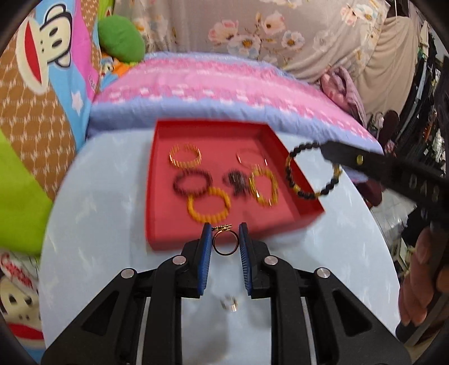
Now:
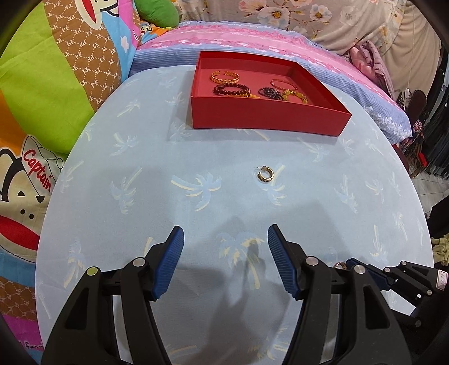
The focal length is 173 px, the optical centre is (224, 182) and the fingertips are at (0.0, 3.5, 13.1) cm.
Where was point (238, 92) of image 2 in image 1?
[199, 190]
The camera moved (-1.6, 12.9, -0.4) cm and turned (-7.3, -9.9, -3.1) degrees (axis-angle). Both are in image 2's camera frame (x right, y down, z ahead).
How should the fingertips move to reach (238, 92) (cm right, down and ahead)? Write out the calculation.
Same point in image 1: (199, 190)
Lens distortion: too large to triangulate
Depth by eye ~ 25.9 cm
Right of the camera ~ 2.2 cm
Down from the camera ~ -15.0 cm
From the fingertips = (right, down, depth) - fingertips = (2.2, -15.0, 25.9) - (0.0, 3.5, 13.1) = (2.2, -18.5, 12.8) cm
Between the fingers? no
